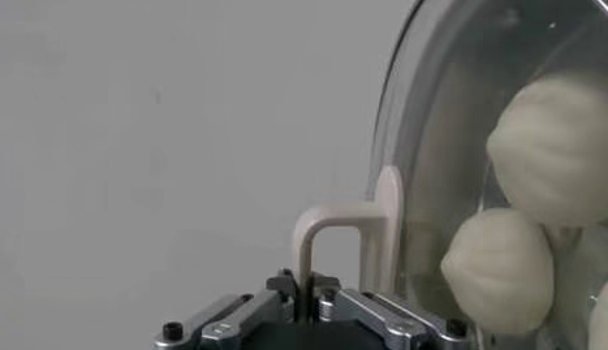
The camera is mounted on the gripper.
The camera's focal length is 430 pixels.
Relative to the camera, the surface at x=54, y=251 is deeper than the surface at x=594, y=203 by 309 millimeters.
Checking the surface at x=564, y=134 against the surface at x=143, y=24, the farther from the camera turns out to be the surface at x=143, y=24.
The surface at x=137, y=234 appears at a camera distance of 512 millimeters.
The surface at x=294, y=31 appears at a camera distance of 508 millimeters.
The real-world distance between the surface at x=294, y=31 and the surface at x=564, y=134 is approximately 369 millimeters.
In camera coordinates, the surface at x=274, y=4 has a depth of 504 millimeters.
